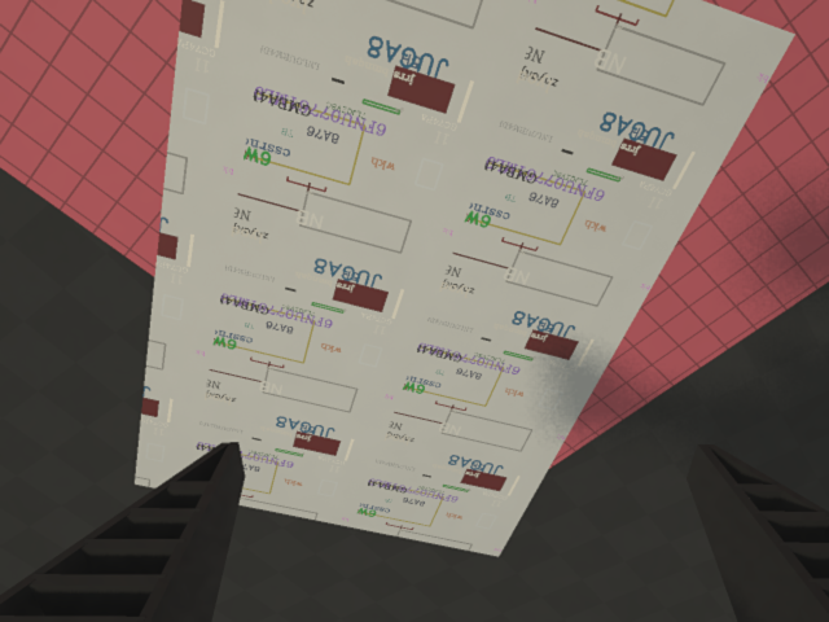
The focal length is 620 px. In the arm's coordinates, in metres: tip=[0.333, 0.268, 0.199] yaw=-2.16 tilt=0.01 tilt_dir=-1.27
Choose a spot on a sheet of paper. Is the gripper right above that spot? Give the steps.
Sheet of paper: at (421, 239)
Spot straight below the gripper: (438, 191)
Error right in the image ≈ -0.007 m
Error up in the image ≈ -0.022 m
Image right, in the arm's axes = (cos(yaw), sin(yaw)) = (cos(-2.16), sin(-2.16)) = (-0.556, -0.831)
Image up, in the arm's axes = (-sin(yaw), cos(yaw)) = (0.831, -0.556)
Move = error right × image right + error up × image up = -0.007 × (-0.556, -0.831) + (-0.022) × (0.831, -0.556) = (-0.014, 0.018) m
Target = tip + move = (0.333, 0.268) + (-0.014, 0.018) = (0.319, 0.286) m
Length of the move = √((-0.014)² + 0.018²) = 0.023 m
Lined up (within 0.02 m)? 0.023 ≥ 0.02, so no
